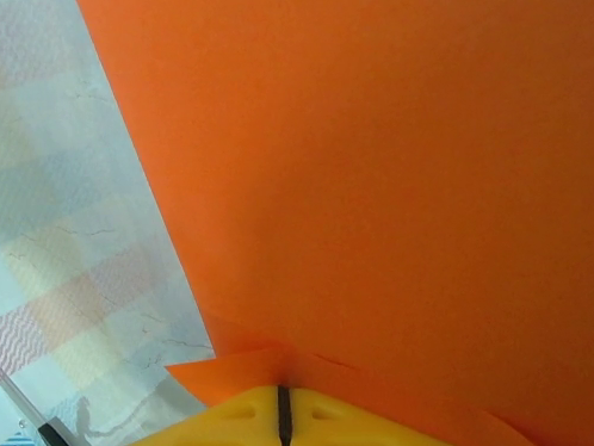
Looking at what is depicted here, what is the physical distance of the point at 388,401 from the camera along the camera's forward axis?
0.239 feet

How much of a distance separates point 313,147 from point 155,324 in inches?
3.36

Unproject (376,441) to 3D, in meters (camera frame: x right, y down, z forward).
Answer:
(0.012, 0.033, 0.070)

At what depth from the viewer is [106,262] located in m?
0.13

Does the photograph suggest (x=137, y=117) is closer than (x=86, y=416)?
Yes

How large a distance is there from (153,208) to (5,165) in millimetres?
91

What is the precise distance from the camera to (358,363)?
0.07 metres

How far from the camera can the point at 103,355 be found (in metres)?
0.18

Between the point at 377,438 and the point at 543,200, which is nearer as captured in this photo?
the point at 543,200

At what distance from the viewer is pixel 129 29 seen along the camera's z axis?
76 mm

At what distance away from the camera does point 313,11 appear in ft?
0.17

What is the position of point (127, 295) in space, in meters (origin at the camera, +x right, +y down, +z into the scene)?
(-0.048, 0.020, 0.130)

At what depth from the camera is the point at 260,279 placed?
0.08 metres

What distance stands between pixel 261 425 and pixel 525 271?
0.152ft

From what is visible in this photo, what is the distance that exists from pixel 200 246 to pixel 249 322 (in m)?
0.02

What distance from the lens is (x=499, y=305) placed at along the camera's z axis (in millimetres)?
53

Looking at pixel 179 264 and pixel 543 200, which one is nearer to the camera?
pixel 543 200
